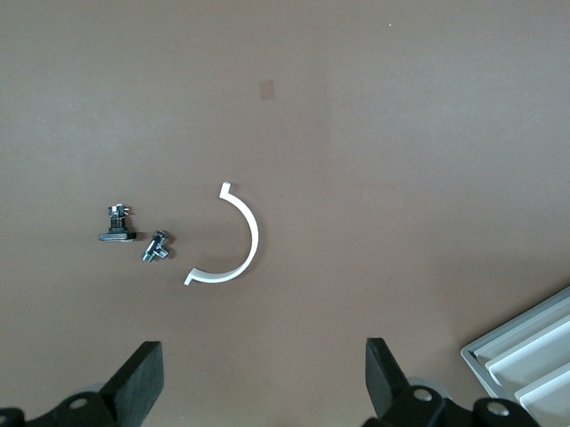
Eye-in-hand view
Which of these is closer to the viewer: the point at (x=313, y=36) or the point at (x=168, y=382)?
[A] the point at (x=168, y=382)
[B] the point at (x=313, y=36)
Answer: [B] the point at (x=313, y=36)
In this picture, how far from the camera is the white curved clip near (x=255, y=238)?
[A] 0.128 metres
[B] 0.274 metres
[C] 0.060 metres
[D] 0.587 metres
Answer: [D] 0.587 metres
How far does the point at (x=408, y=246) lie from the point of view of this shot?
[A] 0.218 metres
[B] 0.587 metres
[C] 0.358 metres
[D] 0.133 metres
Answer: [B] 0.587 metres
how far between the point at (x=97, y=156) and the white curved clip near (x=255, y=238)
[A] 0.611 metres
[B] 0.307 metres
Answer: [B] 0.307 metres
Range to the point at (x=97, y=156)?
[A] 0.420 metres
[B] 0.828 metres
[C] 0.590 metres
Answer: [C] 0.590 metres
